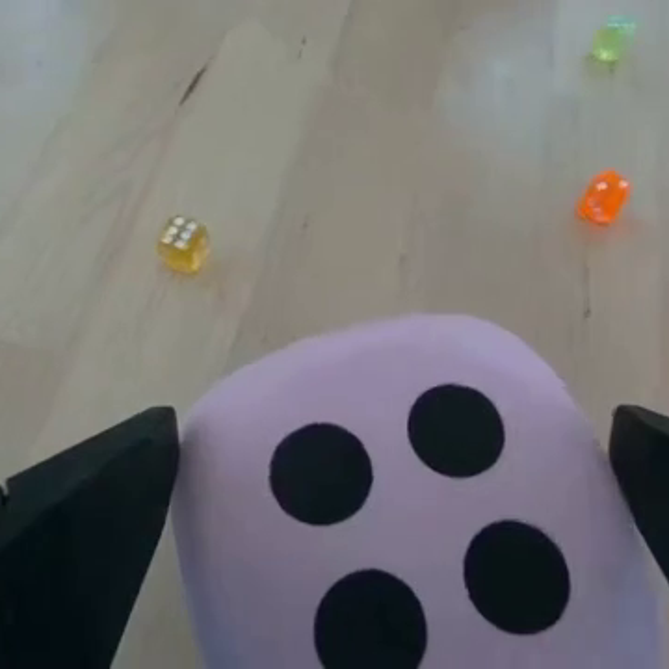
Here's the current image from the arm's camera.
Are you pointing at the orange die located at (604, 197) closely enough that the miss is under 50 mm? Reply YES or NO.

NO

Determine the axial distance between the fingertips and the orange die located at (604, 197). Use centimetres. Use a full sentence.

Along where the gripper points, the separation between its tips and the orange die located at (604, 197) is 12.9 cm.

